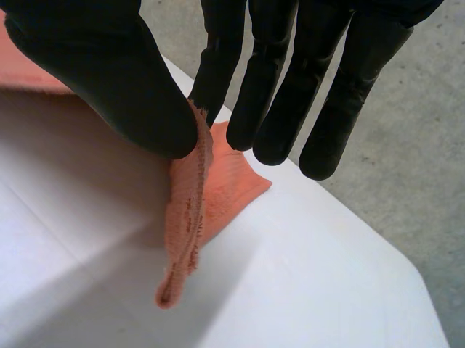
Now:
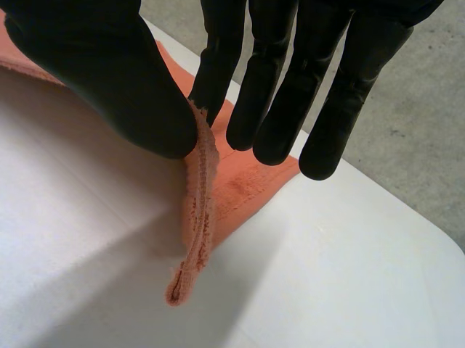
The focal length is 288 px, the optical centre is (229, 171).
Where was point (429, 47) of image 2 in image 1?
[400, 82]
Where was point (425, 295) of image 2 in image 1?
[381, 327]
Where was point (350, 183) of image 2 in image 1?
[320, 208]
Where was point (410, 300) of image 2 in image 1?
[367, 334]
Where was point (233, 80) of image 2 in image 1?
hidden
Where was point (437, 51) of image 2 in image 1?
[406, 86]
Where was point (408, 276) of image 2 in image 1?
[367, 308]
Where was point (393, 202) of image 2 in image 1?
[360, 228]
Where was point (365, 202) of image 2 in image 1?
[333, 229]
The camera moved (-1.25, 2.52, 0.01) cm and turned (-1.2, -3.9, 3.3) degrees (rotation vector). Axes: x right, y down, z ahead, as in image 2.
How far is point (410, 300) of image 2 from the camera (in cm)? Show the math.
Match in image 1: (367, 334)
Lens distortion: small
Without the rotation = (367, 334) rotated by (1.2, 3.9, -3.3) degrees = (400, 323)
Parallax in y = 323 − 300 = 23 px
Pixels from centre = 323 − 171 = 152 px
Depth = (focal length × move down − pixels from centre × move ahead) / parallax = (288 × 2.52 − 152 × 0.01) / 23 = (725.76 − 1.52) / 23 = 724.24 / 23 = 31.5 cm
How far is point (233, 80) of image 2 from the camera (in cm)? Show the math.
Match in image 1: hidden, so can't triangulate
Estimated depth ≈ 70.9 cm
